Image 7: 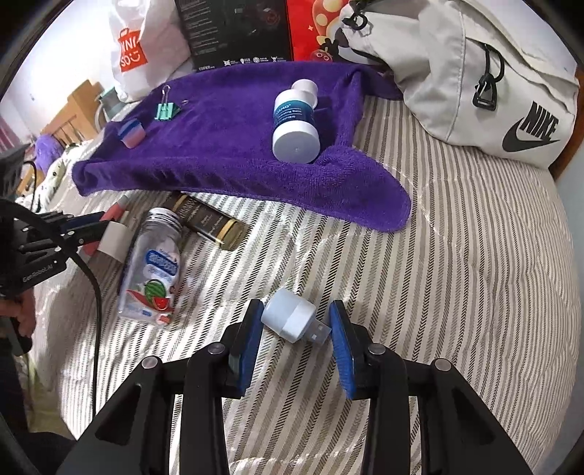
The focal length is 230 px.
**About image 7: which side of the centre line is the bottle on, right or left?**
left

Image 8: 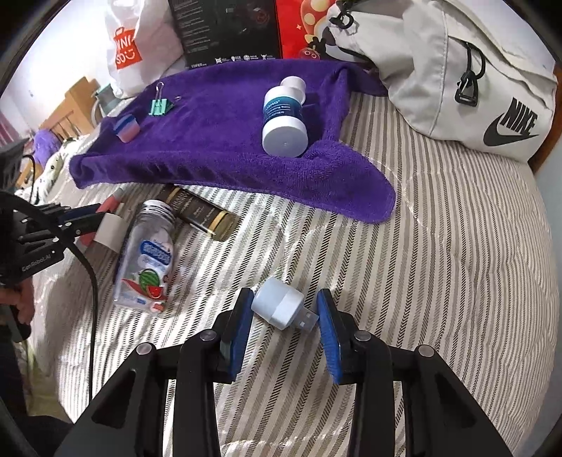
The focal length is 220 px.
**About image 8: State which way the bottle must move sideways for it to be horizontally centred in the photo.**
right

